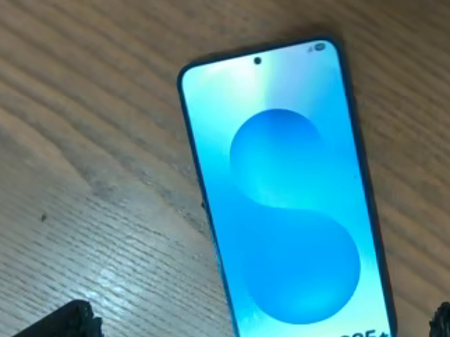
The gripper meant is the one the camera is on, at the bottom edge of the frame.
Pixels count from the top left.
Query: What's the depth to the phone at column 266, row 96 (cm)? Use a full sentence.
Result: From where the picture was taken, the phone is about 20.4 cm away.
Query: In the wrist camera's image, what's the vertical gap between the phone and the gripper's pointing direction (cm)? Use a full sentence.
Result: Measured in the wrist cam image, the phone's vertical distance from the end effector's aim line is 1.2 cm up.
